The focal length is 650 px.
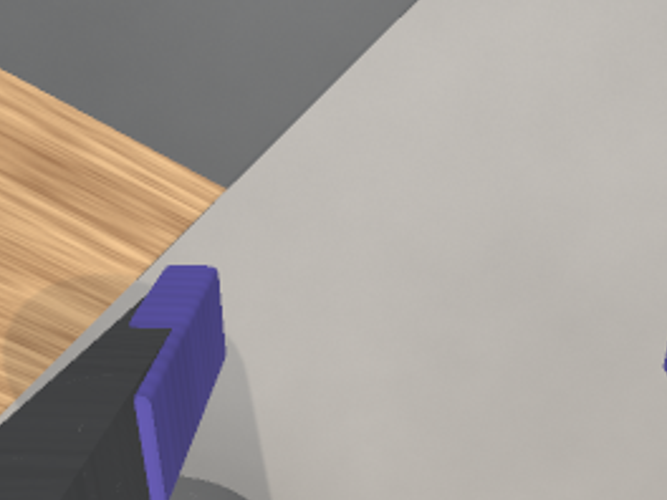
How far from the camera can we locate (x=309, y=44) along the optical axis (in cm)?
13.2

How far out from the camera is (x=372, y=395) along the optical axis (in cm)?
17.6

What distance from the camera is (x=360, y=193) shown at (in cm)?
14.7

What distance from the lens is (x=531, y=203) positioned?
0.475 ft

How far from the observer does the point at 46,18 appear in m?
0.13
